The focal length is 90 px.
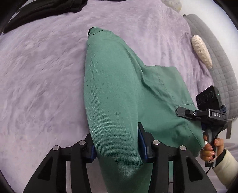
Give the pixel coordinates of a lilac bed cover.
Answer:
(37,74)

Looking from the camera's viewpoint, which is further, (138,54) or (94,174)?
(138,54)

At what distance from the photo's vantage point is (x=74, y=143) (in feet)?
0.51

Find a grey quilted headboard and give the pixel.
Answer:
[215,59]

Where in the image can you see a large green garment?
(119,92)

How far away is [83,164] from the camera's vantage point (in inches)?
2.00

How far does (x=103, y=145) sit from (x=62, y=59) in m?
0.22

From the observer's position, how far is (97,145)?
78 millimetres

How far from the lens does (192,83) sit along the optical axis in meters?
0.47

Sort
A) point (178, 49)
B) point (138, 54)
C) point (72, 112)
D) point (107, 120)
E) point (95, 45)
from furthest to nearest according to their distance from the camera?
point (178, 49), point (138, 54), point (72, 112), point (95, 45), point (107, 120)

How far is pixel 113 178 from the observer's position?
0.243 feet

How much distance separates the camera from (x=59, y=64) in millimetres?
177

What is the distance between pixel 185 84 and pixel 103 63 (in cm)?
48.5

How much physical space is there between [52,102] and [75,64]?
0.11m

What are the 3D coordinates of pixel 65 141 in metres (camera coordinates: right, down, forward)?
(-0.107, 0.082, 0.149)

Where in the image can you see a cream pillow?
(200, 49)

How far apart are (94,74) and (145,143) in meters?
0.10

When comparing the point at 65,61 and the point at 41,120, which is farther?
the point at 65,61

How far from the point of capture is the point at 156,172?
0.04 metres

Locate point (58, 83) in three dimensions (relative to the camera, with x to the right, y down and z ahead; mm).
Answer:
(-133, -39, 168)

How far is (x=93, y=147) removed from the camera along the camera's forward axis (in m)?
0.08
